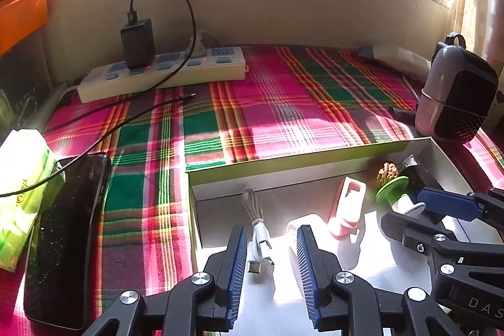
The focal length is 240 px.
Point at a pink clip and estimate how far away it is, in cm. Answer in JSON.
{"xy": [345, 215], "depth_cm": 15.8}
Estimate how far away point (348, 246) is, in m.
0.17
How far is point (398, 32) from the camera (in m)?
0.44
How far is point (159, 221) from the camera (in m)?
0.16
